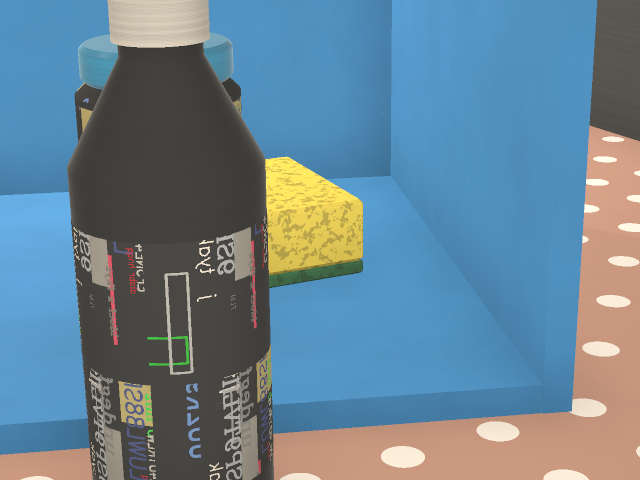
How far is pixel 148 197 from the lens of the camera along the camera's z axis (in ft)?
1.144

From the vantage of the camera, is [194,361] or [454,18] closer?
[194,361]

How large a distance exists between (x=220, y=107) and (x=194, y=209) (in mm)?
33

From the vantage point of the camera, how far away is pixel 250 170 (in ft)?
1.192

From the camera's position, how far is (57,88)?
699 mm

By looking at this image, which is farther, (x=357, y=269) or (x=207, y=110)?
(x=357, y=269)

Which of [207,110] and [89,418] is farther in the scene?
[89,418]

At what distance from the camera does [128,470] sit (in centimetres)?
38.1

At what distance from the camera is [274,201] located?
570 millimetres

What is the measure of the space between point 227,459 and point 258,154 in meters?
0.097

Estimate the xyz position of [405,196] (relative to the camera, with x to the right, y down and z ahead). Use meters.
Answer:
(0.050, -0.025, 0.703)

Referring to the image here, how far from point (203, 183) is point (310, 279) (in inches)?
8.84

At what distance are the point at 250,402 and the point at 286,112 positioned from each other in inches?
14.28

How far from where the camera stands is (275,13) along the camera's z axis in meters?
0.703

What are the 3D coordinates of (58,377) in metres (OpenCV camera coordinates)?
(-0.103, 0.054, 0.474)

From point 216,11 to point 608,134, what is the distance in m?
0.338

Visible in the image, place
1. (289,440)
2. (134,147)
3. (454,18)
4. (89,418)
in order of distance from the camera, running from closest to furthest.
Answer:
(134,147) < (89,418) < (289,440) < (454,18)

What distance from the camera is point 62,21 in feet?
2.256

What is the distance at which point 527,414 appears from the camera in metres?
0.466

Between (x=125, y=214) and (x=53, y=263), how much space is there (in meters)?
0.261

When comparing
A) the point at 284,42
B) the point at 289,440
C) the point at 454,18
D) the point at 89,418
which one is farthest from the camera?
the point at 284,42

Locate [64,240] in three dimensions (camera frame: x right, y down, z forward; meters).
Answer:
(-0.135, 0.000, 0.634)

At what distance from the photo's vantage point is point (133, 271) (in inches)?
14.05
